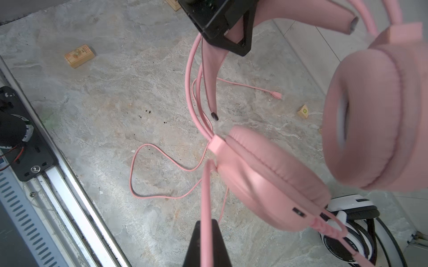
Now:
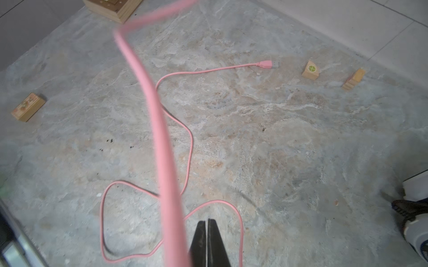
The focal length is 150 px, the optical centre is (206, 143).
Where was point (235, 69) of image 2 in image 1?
[255, 90]
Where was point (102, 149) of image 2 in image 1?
[140, 116]
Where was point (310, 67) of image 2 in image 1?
[304, 110]
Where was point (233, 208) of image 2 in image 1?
[227, 188]
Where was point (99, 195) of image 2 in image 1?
[133, 151]
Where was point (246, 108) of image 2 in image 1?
[254, 123]
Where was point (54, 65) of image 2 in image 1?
[106, 23]
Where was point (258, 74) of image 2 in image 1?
[269, 100]
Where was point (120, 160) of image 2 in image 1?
[154, 130]
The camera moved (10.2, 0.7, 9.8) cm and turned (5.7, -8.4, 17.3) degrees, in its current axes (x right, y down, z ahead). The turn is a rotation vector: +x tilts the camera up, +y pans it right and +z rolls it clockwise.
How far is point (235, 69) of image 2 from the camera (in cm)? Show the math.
In image 1: (255, 90)
Lens distortion: small, but non-square pixels can throw off triangulation
Depth by eye: about 35.3 cm
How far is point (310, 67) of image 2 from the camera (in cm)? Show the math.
In image 1: (304, 110)
Lens distortion: small, but non-square pixels can throw off triangulation
Depth by eye: about 33.0 cm
